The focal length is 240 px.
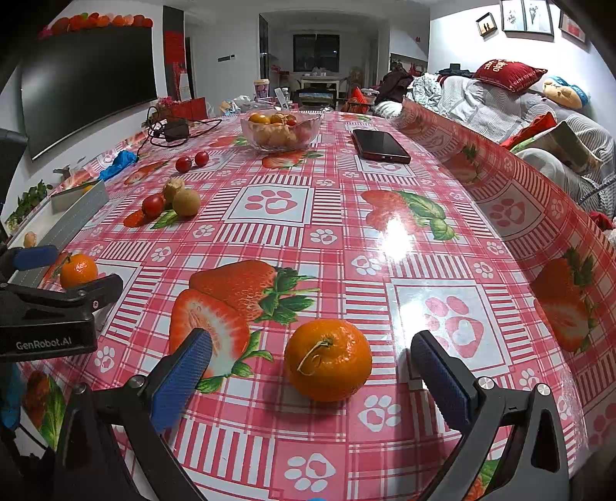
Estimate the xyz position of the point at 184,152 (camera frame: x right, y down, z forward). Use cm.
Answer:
(-23.2, -20.5, 35.8)

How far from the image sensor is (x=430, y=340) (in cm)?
9.1

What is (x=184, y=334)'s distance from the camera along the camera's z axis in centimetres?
11.3

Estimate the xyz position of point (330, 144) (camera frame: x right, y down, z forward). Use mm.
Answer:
(31, -191, 348)

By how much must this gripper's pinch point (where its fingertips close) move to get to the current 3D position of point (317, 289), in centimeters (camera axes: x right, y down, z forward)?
(0.3, -2.1, 0.9)

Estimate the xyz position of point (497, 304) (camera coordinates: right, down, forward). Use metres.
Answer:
(0.129, 0.028, 0.125)

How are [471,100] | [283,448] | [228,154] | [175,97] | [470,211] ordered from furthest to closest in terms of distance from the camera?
[175,97] > [471,100] > [228,154] > [470,211] > [283,448]

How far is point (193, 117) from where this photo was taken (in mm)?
2128

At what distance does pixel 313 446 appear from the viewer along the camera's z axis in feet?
0.249

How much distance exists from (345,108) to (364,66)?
372.4 centimetres

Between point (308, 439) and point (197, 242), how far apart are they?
0.152 m

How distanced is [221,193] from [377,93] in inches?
97.39

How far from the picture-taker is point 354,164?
0.938 feet

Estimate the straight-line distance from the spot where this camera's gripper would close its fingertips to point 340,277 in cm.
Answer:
3.7

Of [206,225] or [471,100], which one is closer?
[206,225]

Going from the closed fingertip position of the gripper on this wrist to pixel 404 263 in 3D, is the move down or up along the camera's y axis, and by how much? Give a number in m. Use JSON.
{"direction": "up", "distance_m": 0.037}

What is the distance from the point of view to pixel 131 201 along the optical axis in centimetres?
23.0

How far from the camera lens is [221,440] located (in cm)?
7.5

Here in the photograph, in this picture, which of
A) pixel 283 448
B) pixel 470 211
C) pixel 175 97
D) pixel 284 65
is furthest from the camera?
pixel 284 65

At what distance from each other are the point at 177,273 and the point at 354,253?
0.403 ft

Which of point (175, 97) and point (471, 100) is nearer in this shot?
point (471, 100)

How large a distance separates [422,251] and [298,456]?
0.502 feet

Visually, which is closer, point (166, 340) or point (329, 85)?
point (166, 340)

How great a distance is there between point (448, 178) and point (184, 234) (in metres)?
0.321

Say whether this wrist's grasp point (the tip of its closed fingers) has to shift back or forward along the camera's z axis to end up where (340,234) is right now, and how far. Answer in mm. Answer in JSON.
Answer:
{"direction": "forward", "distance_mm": 47}

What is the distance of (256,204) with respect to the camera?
20.5 centimetres

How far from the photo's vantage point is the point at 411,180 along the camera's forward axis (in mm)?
255
